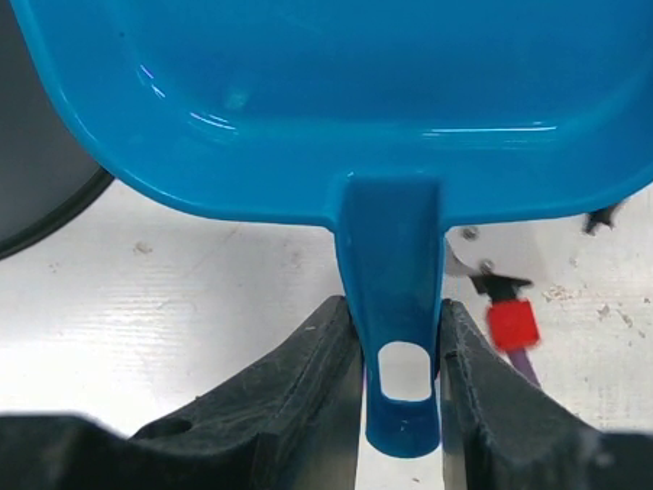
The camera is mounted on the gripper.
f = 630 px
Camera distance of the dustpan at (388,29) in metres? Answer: 0.114m
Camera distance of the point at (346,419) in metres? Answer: 0.126m
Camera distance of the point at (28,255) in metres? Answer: 0.333m
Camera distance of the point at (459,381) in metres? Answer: 0.092m
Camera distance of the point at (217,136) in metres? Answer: 0.130m
